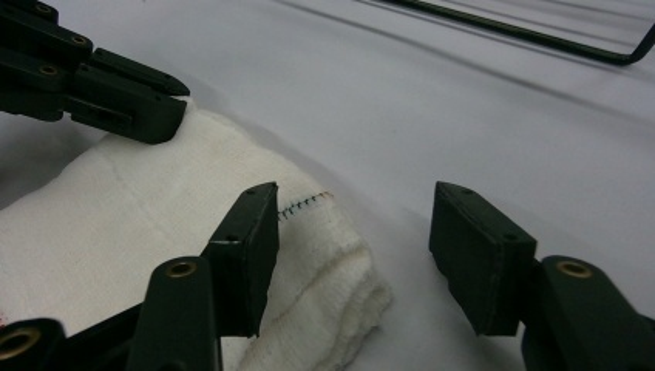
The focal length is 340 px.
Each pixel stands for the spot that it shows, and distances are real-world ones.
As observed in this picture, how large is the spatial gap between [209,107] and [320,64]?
0.061 m

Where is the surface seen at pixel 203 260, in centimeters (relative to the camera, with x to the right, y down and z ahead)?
(-2.4, 1.5, 6.5)

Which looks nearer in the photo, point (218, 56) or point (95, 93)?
point (95, 93)

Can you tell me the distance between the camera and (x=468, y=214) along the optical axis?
76mm

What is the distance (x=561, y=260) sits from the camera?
6.5cm

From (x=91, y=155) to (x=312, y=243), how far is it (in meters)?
0.124

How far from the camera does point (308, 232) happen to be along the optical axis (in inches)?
3.67

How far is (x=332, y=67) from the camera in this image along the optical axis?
0.170 m

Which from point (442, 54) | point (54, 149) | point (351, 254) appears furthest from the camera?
point (54, 149)

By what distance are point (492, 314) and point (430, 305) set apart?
3.6 centimetres

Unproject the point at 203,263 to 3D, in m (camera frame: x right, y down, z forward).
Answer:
(-0.024, 0.015, 0.065)

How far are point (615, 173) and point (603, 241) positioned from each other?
0.027m

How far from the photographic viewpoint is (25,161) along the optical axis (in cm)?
17.9

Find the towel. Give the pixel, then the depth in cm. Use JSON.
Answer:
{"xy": [116, 217], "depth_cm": 12.4}

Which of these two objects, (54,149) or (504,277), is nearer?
(504,277)

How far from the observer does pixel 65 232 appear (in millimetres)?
124

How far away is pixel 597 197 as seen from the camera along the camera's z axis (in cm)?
11.1

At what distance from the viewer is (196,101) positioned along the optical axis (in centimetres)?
17.7
